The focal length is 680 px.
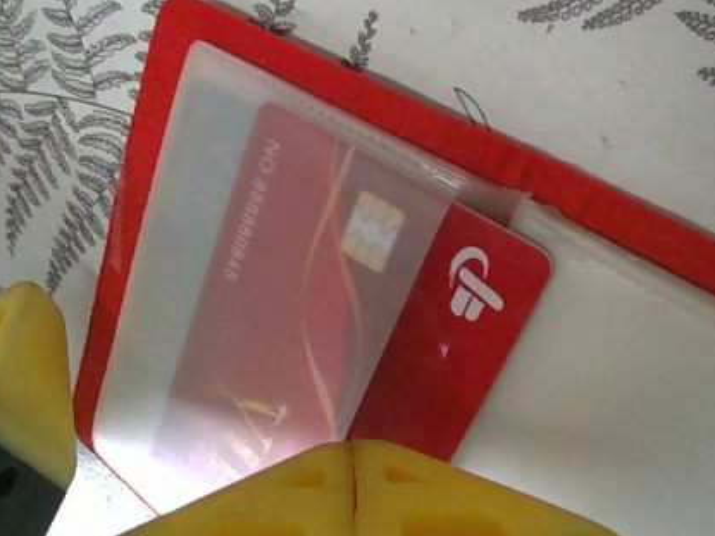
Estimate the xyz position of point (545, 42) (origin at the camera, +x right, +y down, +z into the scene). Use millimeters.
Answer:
(27, -32, 95)

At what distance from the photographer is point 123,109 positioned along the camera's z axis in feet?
0.460

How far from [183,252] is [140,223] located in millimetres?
15

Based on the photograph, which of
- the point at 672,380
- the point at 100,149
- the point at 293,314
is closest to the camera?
the point at 672,380

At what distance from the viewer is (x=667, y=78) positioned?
3.46 inches

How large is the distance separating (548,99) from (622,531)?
0.207 ft

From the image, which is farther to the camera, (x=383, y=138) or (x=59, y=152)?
(x=59, y=152)

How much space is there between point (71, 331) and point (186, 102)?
73mm

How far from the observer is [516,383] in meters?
0.103

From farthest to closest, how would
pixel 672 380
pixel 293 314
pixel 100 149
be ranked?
1. pixel 100 149
2. pixel 293 314
3. pixel 672 380

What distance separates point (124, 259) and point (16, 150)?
47 millimetres

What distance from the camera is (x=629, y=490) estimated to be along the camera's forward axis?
0.321 feet

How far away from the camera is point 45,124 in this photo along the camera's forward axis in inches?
6.07

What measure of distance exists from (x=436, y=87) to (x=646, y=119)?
3.1 centimetres

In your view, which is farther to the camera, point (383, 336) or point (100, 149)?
point (100, 149)

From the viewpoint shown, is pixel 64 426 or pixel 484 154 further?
pixel 64 426

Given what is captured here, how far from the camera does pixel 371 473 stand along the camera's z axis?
0.267ft

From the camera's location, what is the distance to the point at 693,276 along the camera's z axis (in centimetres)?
8.9

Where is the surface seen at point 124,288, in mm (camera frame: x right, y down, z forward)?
(-50, 4, 145)

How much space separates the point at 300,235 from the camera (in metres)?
0.115

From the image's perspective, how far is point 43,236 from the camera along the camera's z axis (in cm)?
16.3

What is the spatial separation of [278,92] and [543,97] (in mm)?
44

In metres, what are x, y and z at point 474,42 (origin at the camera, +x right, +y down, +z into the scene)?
(0.018, -0.034, 0.100)
